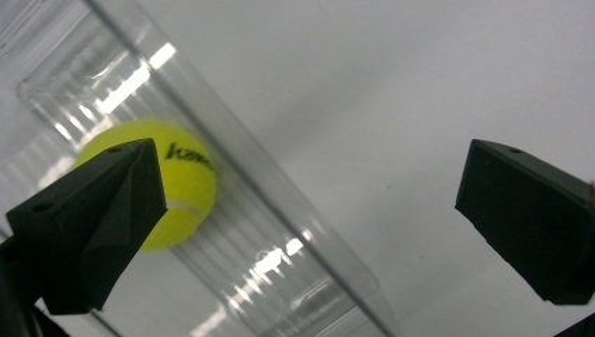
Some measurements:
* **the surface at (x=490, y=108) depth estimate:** 18.8 centimetres
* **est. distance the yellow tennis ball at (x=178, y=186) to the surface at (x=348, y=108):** 10.8 centimetres
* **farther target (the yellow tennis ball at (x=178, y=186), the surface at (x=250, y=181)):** the surface at (x=250, y=181)
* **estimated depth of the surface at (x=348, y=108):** 18.8 centimetres
